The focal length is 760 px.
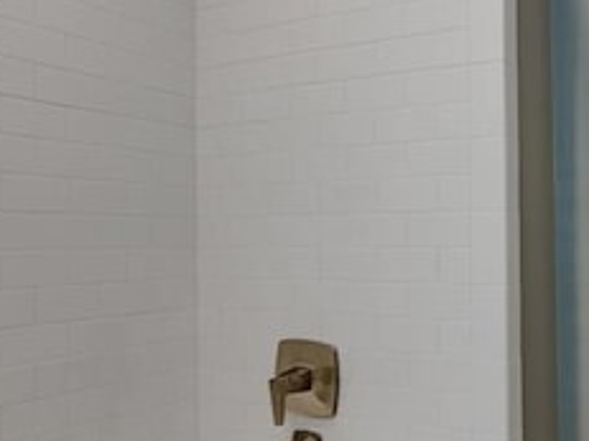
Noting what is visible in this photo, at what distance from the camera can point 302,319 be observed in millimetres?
1855

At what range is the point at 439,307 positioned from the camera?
5.35ft

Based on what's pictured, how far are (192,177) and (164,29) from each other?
1.21 ft

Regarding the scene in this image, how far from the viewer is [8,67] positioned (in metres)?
1.64

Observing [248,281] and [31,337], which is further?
[248,281]

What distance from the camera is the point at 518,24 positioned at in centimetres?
163

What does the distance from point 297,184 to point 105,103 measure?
1.53 ft

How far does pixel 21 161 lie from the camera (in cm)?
165

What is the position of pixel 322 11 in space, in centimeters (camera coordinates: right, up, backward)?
(8, 49, -183)

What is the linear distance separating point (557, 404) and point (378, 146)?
0.78 meters

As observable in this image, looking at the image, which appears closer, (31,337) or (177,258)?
(31,337)

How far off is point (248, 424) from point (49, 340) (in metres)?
0.53

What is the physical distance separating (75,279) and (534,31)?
1.18 m

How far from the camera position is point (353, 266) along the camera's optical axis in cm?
177

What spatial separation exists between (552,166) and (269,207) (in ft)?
2.33

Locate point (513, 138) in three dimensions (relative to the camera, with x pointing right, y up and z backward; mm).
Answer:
(474, 175, -1590)

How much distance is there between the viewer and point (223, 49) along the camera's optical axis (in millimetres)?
2002

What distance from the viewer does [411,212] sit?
1.68m

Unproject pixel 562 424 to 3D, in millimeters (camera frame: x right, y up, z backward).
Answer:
(672, -511, -1807)

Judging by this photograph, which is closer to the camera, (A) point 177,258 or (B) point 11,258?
(B) point 11,258

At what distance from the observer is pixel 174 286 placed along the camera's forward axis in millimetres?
1978
